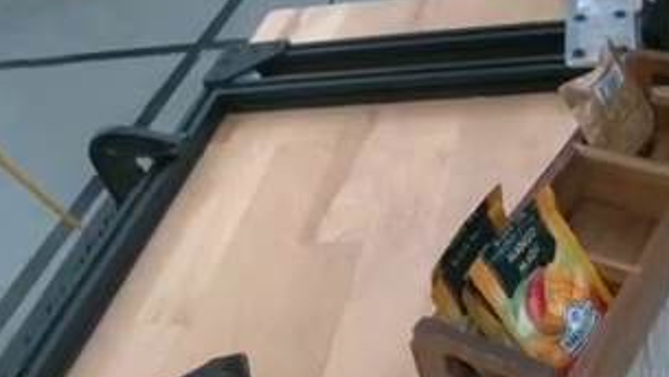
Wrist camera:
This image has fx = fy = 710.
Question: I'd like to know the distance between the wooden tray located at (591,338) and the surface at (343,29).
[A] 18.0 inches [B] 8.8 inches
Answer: A

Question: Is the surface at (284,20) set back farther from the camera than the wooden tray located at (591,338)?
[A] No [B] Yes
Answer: B

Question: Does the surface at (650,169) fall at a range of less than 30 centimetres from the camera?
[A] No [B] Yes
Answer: A

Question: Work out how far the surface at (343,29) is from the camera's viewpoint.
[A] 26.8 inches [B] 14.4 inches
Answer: A

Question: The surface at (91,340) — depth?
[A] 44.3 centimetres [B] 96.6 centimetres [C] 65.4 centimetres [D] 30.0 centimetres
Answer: A

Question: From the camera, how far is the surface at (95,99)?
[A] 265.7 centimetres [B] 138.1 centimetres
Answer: A

